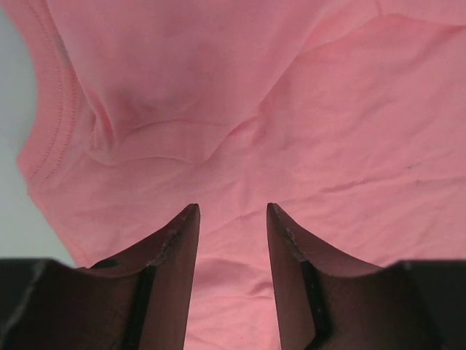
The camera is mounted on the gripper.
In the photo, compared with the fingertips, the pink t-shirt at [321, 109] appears higher.
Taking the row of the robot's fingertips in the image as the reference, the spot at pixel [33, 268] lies below it.
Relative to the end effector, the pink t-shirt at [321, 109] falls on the right.
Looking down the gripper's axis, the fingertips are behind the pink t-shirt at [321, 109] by 6 cm.
